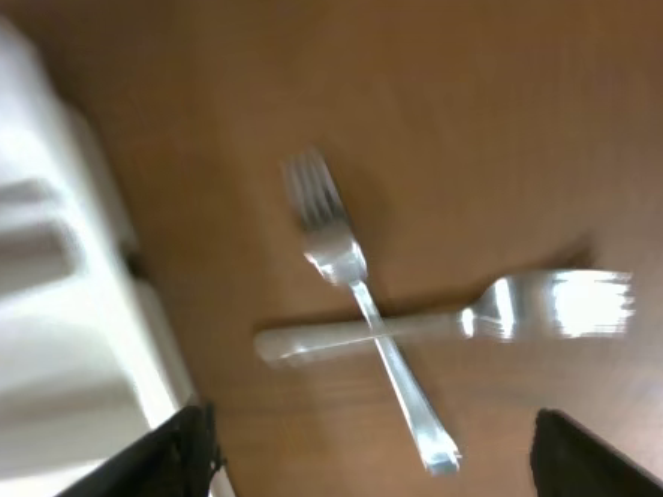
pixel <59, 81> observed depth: 0.289 metres
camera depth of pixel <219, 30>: 0.252 metres
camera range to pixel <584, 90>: 0.206 metres
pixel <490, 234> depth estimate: 0.233 metres
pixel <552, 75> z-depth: 0.208 metres
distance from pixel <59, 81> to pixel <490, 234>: 0.255 metres
